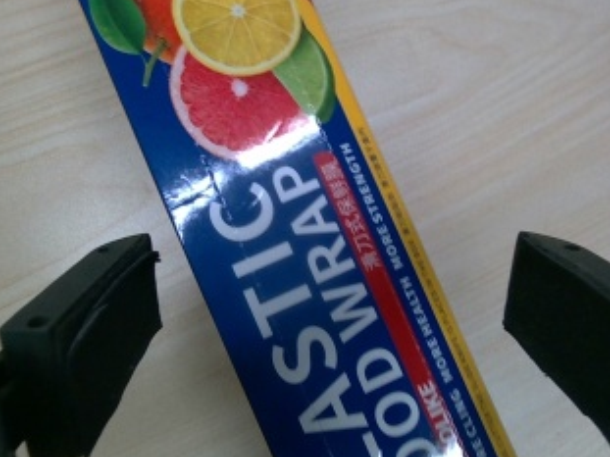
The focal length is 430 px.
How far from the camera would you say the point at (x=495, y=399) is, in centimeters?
15.8 cm
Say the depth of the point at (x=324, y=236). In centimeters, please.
9.7 cm
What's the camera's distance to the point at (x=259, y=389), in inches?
3.7 in
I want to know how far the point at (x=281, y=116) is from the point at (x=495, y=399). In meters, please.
0.131 m
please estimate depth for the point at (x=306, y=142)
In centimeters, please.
9.8 cm
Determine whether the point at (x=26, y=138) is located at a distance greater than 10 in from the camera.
no
